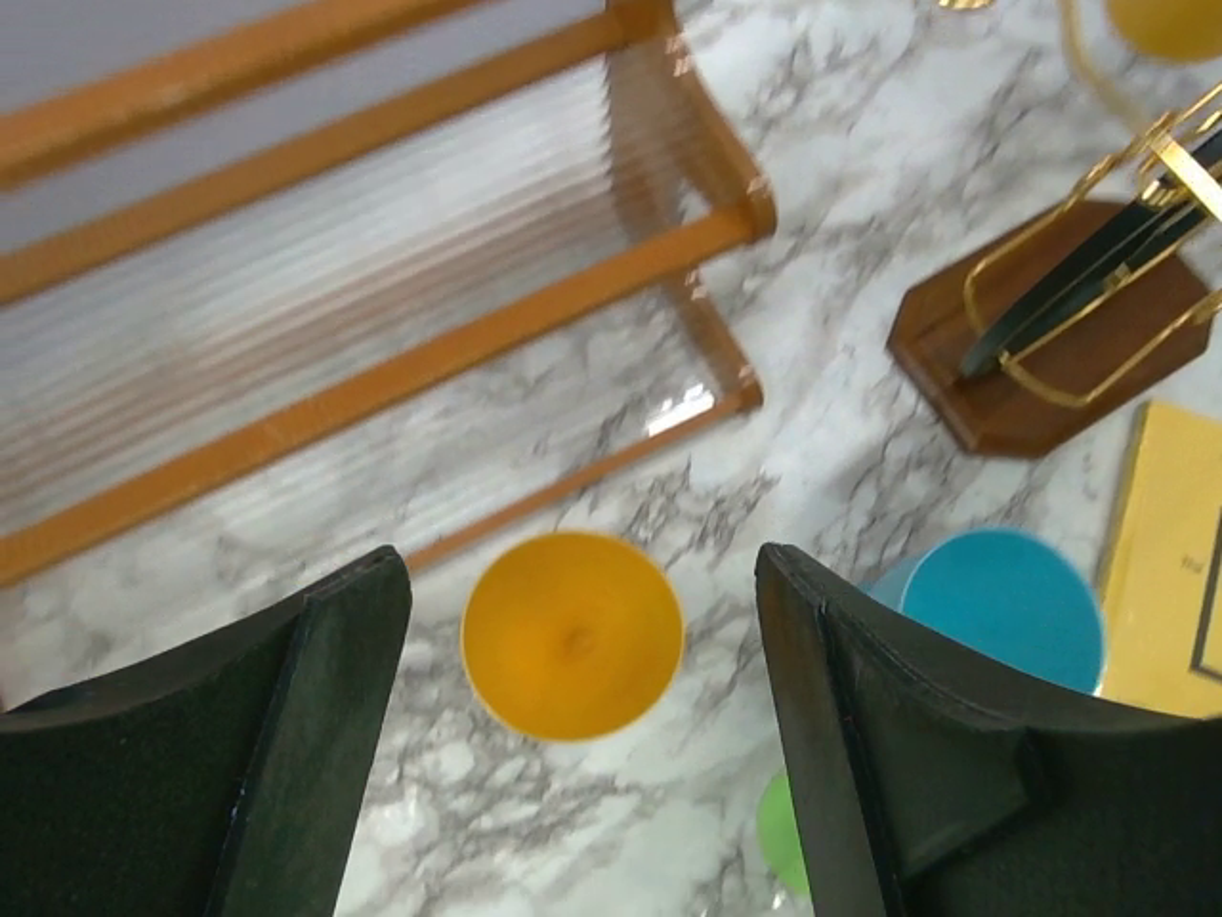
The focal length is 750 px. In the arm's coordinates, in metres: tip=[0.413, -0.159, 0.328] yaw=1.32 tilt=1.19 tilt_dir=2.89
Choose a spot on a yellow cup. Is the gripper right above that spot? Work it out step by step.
Yellow cup: pixel (575, 619)
Spot straight below the gripper: (600, 648)
Gap right in the picture ≈ -0.012 m
Gap up in the picture ≈ 0.015 m
Picture right, in the arm's axes = (cos(yaw), sin(yaw)) = (cos(1.32), sin(1.32)) = (0.248, 0.969)
Picture up, in the arm's axes = (-sin(yaw), cos(yaw)) = (-0.969, 0.248)
Move = gap right × picture right + gap up × picture up = -0.012 × (0.248, 0.969) + 0.015 × (-0.969, 0.248) = (-0.018, -0.008) m
New position = tip + move = (0.413, -0.159) + (-0.018, -0.008) = (0.395, -0.167) m
Distance to move = √((-0.018)² + (-0.008)²) = 0.01970 m
Lined up (within 0.02 m)? 0.01970 < 0.02, so yes
